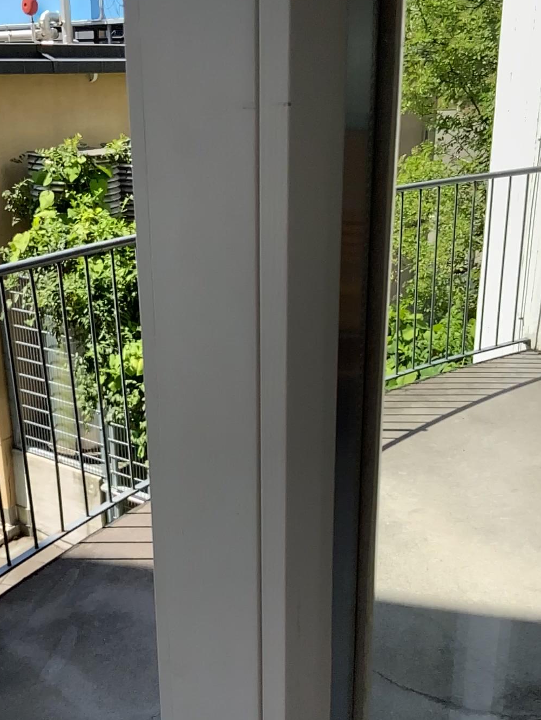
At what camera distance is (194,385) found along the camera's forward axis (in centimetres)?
37

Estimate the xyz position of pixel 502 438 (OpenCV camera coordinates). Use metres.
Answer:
(0.33, 0.11, 1.24)

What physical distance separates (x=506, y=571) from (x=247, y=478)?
3.02 ft

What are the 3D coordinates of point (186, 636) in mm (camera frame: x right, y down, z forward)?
(-42, 139, 430)

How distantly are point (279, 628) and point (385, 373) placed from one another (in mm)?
993

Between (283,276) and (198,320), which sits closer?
(283,276)

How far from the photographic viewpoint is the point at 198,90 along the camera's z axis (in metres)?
0.33

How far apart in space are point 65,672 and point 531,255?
5.81ft

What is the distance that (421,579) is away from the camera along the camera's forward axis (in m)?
1.43

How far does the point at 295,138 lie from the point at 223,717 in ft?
0.94

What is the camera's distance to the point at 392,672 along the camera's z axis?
1.55 m

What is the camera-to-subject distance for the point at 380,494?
4.80 ft

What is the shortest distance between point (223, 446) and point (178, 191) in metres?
0.11

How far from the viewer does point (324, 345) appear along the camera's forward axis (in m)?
0.35

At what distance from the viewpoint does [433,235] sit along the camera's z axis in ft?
4.21

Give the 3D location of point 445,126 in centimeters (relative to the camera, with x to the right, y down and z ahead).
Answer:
(25, -33, 124)

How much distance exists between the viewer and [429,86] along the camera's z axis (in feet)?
4.04

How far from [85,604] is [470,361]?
5.81 ft

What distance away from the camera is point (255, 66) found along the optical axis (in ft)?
1.03
